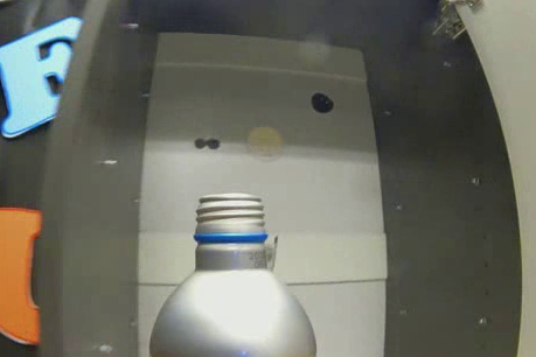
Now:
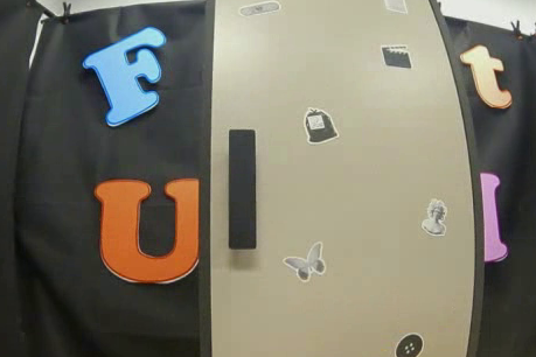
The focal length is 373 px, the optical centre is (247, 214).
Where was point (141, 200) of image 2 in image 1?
[34, 235]
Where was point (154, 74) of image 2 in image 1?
[65, 72]
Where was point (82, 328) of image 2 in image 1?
out of view
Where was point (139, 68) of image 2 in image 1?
[50, 65]
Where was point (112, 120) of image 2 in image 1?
[9, 130]
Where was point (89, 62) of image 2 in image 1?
out of view
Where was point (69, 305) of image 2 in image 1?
out of view
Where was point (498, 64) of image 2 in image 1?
hidden
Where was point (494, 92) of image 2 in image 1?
hidden
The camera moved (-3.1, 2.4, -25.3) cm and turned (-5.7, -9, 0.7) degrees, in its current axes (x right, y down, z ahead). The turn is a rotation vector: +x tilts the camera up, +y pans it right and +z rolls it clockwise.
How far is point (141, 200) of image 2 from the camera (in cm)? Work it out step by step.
Match in image 1: (34, 235)
Lens distortion: too large to triangulate
Depth ≈ 90.4 cm
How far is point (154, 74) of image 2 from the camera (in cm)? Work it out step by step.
Match in image 1: (65, 72)
Lens distortion: too large to triangulate
Depth ≈ 98.1 cm
